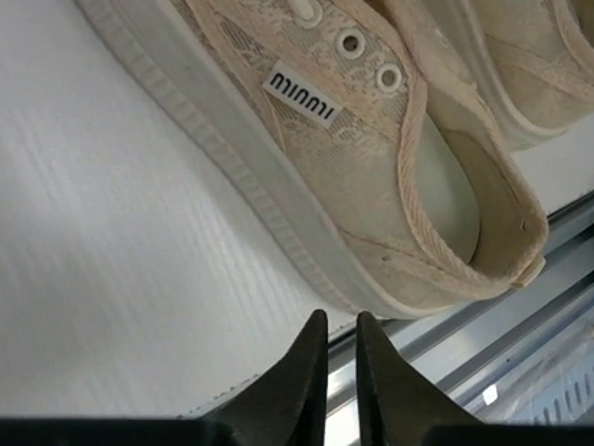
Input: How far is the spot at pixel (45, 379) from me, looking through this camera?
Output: approx. 20.3 centimetres
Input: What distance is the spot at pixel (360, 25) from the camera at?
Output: approx. 17.9 centimetres
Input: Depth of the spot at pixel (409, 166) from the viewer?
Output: approx. 18.4 centimetres
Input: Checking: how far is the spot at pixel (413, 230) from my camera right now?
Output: approx. 18.6 centimetres
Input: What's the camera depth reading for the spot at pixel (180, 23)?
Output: approx. 18.1 centimetres
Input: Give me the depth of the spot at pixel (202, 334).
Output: approx. 22.9 centimetres
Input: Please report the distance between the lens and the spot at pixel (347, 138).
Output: approx. 18.5 centimetres
